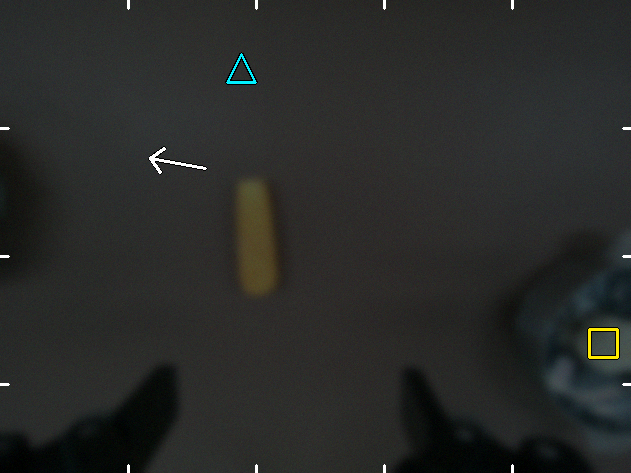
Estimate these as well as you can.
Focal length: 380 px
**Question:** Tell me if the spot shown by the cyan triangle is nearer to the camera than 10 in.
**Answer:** No

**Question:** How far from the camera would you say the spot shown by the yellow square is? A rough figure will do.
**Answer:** About 20 in

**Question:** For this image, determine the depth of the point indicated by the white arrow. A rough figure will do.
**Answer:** About 21 in

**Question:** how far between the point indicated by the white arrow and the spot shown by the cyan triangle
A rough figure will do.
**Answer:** About 7 in

